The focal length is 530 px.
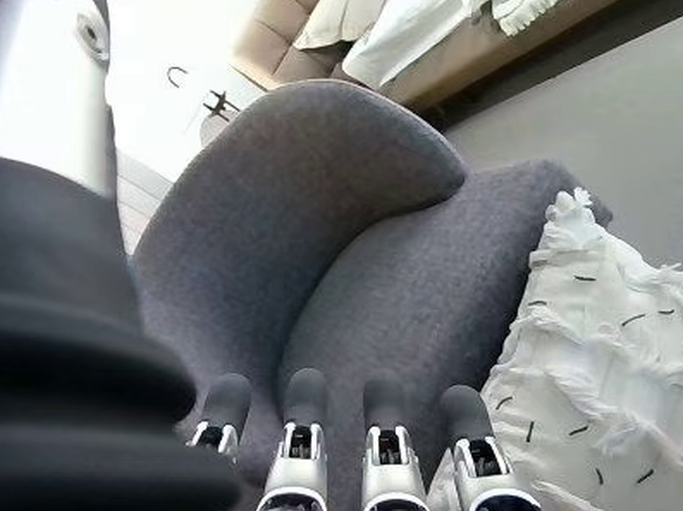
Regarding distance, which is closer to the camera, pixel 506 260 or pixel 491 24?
pixel 506 260

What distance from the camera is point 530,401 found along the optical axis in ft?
1.943

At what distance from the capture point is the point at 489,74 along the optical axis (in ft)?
5.856

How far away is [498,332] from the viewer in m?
0.728

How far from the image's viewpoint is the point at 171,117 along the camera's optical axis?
2.353 m

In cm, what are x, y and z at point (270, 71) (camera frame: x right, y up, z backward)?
(-32.8, 83.3, -248.3)

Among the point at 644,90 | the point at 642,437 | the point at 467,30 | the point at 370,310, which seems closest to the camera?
the point at 642,437

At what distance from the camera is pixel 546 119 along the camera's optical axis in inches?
62.29

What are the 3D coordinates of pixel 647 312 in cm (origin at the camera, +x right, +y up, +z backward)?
(34.1, -6.5, -61.9)

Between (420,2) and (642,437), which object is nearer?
(642,437)

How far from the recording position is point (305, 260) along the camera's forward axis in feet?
4.038

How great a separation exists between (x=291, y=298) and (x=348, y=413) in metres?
0.490

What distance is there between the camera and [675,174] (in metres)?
1.077

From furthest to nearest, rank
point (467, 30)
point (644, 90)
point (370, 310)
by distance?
1. point (467, 30)
2. point (644, 90)
3. point (370, 310)

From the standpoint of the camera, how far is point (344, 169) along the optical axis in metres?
1.046

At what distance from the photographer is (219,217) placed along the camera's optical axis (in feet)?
3.966

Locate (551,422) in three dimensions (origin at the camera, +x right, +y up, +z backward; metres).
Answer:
(0.221, -0.178, -0.574)

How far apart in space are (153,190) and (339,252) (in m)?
1.288

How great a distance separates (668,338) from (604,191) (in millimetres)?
684

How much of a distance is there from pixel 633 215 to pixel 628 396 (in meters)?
0.640

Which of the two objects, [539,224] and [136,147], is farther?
[136,147]

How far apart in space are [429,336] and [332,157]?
1.471ft

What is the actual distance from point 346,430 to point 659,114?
977mm
